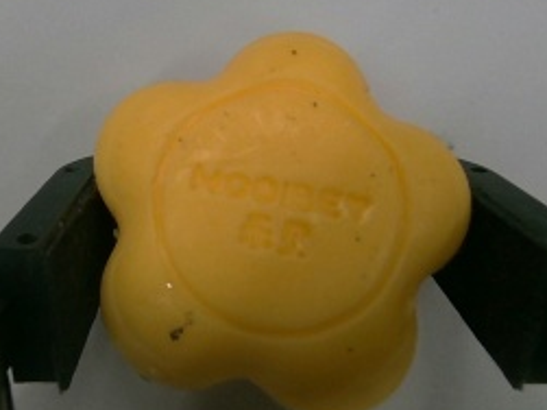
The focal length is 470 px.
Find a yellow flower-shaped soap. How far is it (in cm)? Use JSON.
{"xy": [290, 199], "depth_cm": 6.2}
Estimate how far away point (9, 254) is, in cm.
6.5
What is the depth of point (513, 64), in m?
0.113
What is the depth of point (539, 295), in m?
0.066
